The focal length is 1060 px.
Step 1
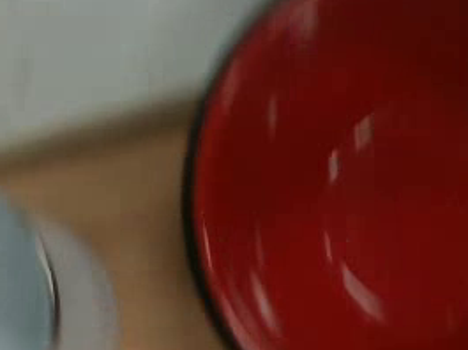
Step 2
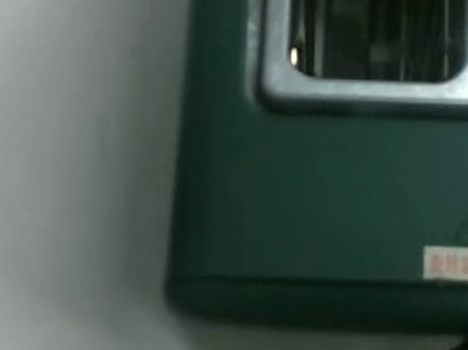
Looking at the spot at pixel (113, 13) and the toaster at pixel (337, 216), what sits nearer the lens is the toaster at pixel (337, 216).
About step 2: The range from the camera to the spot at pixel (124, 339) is 35.6 cm.
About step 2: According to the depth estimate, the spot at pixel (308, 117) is 21.0 cm from the camera.
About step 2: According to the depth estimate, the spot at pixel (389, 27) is 24.8 cm from the camera.
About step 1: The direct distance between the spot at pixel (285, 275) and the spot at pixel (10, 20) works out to 14.9 cm.
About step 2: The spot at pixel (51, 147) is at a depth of 37.8 cm.
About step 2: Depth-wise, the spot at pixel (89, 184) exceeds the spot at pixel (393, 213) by 17.1 cm.
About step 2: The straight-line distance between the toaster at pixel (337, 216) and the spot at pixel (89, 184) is 18.4 cm.
